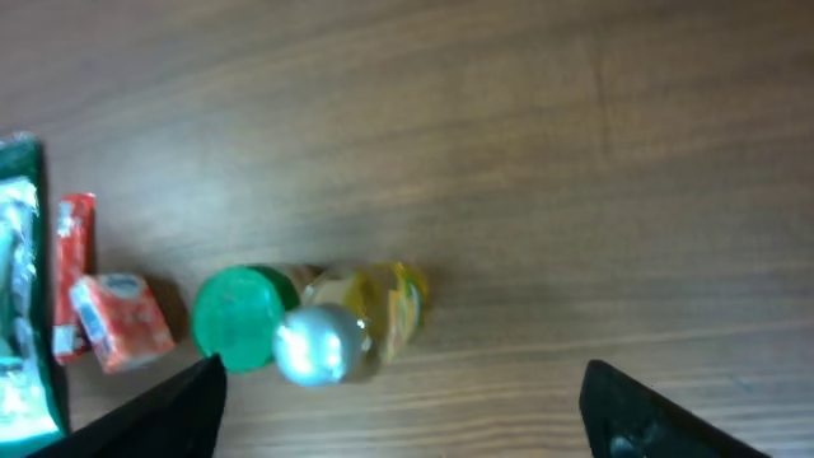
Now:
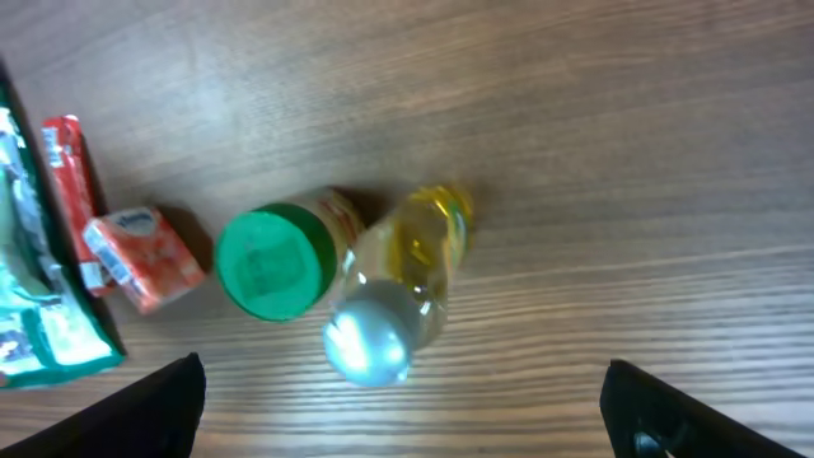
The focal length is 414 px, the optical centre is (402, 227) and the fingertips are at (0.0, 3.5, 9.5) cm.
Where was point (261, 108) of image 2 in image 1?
[255, 196]
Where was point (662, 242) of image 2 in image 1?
[594, 323]
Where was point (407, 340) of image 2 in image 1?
[345, 342]
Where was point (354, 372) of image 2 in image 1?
[297, 372]
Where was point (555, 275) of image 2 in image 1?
[502, 353]
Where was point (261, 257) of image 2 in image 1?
[233, 309]
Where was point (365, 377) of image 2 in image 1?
[306, 375]
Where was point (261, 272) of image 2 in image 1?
[231, 324]
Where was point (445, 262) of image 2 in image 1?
[391, 309]
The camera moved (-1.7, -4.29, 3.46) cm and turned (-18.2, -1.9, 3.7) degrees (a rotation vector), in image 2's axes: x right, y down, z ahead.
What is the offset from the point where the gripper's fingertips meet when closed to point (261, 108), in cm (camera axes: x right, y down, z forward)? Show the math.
Same point in image 1: (255, 196)
Lens distortion: small
With the camera's turn undone = (255, 196) rotated by (18.2, 1.9, -3.7) degrees = (254, 67)
Parallax in y = 67 − 108 = -41 px
Pixels from centre = 67 − 227 = -160 px
Depth = (focal length × move down − pixels from centre × move ahead) / parallax = (414 × (-4.29) − (-160) × 3.46) / (-41) = (-1776.06 − (-553.6)) / (-41) = -1222.46 / (-41) = 29.8 cm
Right of the camera = (x − centre x) × depth / focal length = (261 − 402) × 29.8 / 414 = -10.1 cm
Down from the camera = (y − centre y) × depth / focal length = (108 − 227) × 29.8 / 414 = -8.6 cm
From the fingertips = (right, down, depth) − fingertips = (-10.1, -8.6, 29.8) − (0.0, 3.5, 9.5) = (-10.1, -12.1, 20.3) cm
Between the fingers? no
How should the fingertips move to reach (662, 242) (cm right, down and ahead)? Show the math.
Same point in image 1: (594, 323)
Lens distortion: small
With the camera's turn undone = (594, 323) rotated by (18.2, 1.9, -3.7) degrees = (609, 177)
Parallax in y = 177 − 242 = -65 px
Pixels from centre = 177 − 227 = -50 px
Depth = (focal length × move down − pixels from centre × move ahead) / parallax = (414 × (-4.29) − (-50) × 3.46) / (-65) = (-1776.06 − (-173)) / (-65) = -1603.06 / (-65) = 24.7 cm
Right of the camera = (x − centre x) × depth / focal length = (662 − 402) × 24.7 / 414 = 15.5 cm
Down from the camera = (y − centre y) × depth / focal length = (242 − 227) × 24.7 / 414 = 0.9 cm
From the fingertips = (right, down, depth) − fingertips = (15.5, 0.9, 24.7) − (0.0, 3.5, 9.5) = (15.5, -2.6, 15.2) cm
Between the fingers? no
